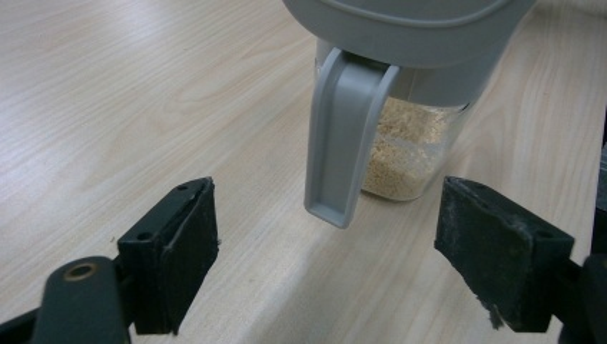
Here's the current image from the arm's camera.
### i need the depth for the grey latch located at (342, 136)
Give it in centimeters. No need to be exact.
11 centimeters

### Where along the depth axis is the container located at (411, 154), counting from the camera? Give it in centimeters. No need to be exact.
14 centimeters

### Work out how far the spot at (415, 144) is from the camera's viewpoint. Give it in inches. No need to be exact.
6 inches

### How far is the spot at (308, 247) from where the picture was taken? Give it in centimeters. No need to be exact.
16 centimeters

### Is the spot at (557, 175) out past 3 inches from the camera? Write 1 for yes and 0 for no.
1

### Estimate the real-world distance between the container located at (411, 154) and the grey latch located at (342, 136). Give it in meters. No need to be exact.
0.05 meters

